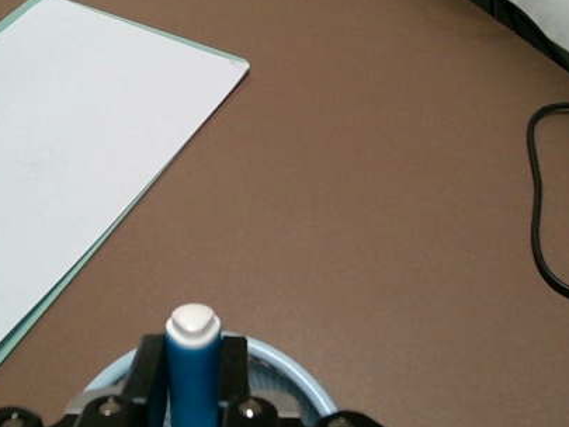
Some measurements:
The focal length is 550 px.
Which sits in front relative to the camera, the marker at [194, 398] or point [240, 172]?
marker at [194, 398]
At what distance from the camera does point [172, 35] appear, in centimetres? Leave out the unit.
40.6
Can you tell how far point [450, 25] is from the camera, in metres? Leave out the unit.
0.400
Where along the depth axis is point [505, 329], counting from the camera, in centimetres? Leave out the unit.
27.4
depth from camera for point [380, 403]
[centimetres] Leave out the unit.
25.6
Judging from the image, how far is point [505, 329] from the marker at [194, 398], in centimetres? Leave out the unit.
18.1
